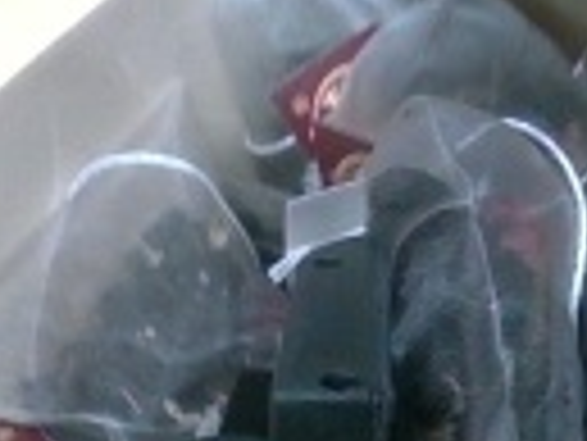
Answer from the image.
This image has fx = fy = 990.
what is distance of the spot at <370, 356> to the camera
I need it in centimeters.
8.0 centimeters
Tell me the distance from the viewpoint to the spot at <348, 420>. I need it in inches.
3.0 inches
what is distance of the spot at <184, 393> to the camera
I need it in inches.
5.1 inches
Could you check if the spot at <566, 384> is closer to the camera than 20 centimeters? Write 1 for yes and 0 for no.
1
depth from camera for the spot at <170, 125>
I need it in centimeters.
15.0 centimeters
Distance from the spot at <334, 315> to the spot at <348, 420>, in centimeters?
1.4 centimeters
